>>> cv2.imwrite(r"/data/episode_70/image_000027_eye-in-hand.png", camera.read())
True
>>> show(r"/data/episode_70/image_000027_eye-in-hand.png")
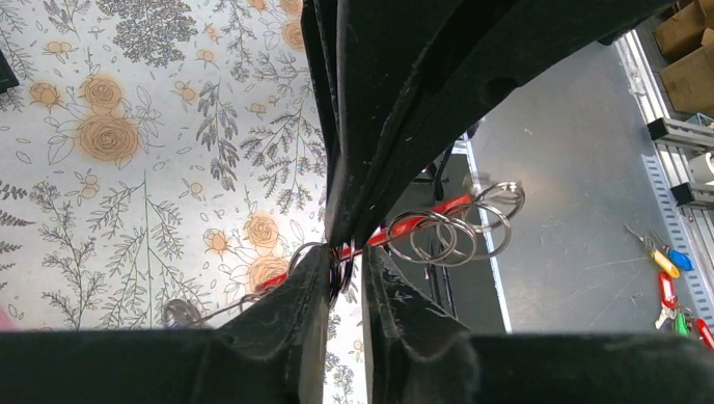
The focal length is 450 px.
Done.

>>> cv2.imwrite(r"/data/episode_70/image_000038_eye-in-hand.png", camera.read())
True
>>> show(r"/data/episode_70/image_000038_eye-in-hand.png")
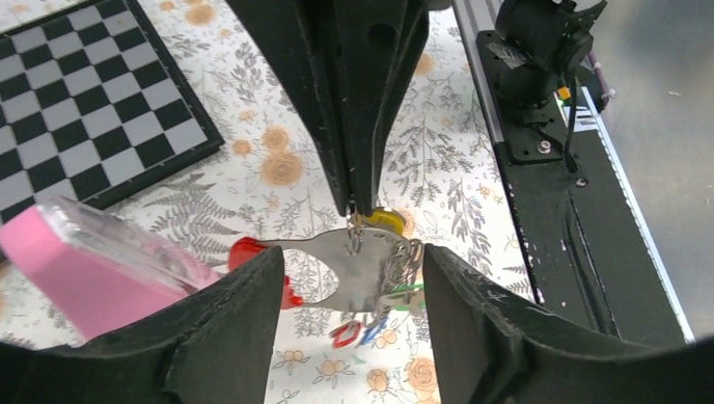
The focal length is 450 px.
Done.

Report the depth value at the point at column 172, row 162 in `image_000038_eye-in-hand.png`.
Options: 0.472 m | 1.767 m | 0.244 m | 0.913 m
0.472 m
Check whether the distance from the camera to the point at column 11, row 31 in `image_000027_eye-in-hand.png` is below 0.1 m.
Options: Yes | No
No
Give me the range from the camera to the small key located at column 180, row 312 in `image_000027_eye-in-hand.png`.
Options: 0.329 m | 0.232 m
0.329 m
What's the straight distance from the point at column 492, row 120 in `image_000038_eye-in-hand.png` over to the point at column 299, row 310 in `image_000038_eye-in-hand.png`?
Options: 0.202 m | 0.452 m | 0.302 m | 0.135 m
0.302 m
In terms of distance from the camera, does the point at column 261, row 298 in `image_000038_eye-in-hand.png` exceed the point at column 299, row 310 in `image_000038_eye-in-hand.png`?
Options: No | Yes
No
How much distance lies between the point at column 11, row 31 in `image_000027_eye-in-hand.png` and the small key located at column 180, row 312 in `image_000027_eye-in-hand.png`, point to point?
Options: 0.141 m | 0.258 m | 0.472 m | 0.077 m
0.258 m
